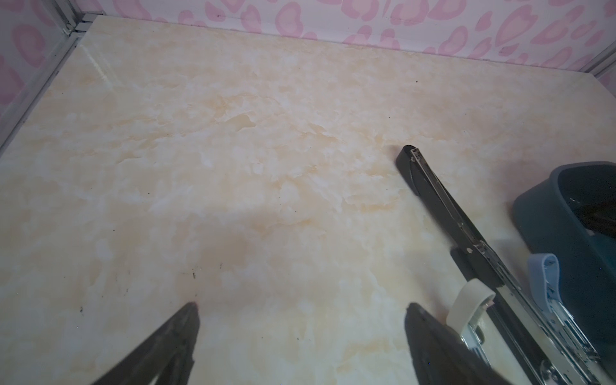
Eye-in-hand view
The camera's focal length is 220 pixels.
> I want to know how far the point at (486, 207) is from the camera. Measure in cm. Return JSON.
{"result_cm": 30.6}
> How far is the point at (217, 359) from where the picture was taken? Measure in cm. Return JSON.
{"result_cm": 19.1}
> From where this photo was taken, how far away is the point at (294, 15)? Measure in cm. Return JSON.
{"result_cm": 43.3}
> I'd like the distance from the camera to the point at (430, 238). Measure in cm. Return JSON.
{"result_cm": 27.3}
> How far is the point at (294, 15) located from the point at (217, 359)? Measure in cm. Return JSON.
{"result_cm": 53.3}
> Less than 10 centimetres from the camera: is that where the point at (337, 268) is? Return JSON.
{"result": false}
